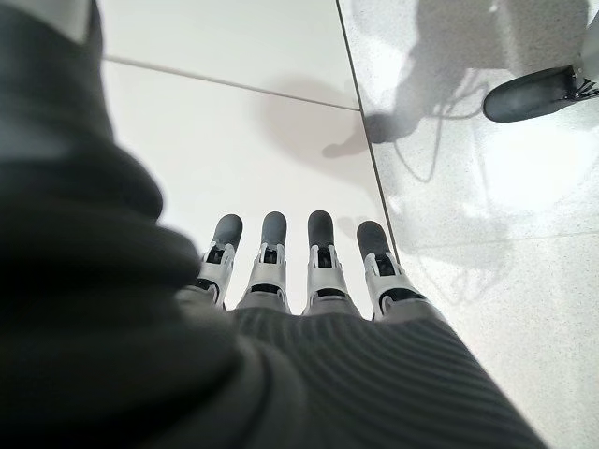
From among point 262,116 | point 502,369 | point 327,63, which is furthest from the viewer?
point 502,369

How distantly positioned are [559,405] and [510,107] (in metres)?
0.531

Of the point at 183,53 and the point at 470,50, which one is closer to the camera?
the point at 183,53

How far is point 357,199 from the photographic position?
1.372ft

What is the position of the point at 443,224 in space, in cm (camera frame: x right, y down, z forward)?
(31.8, -0.4, 52.5)

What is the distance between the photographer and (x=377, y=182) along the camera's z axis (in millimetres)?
487

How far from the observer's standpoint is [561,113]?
40.0 centimetres

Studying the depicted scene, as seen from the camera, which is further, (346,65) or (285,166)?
(346,65)

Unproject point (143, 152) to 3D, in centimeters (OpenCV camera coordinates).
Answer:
(-8.6, -4.9, 18.0)

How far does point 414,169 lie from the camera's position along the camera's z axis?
53.2cm

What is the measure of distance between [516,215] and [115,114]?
1.907ft

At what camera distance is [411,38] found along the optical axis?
0.484m

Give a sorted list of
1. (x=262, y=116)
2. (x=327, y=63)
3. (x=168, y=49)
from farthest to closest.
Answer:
(x=327, y=63), (x=262, y=116), (x=168, y=49)

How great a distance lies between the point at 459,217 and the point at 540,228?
115 mm

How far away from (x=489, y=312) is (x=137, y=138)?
630mm

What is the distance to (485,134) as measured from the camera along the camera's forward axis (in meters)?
0.459

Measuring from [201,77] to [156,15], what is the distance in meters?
0.049

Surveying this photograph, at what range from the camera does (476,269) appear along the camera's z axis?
510 millimetres

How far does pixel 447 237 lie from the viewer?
52.5 centimetres

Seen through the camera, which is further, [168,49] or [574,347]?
[574,347]

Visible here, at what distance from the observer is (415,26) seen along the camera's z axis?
18.75 inches

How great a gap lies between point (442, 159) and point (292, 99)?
33.9 centimetres

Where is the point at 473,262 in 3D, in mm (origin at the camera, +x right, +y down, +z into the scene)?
(365, 65, 510)
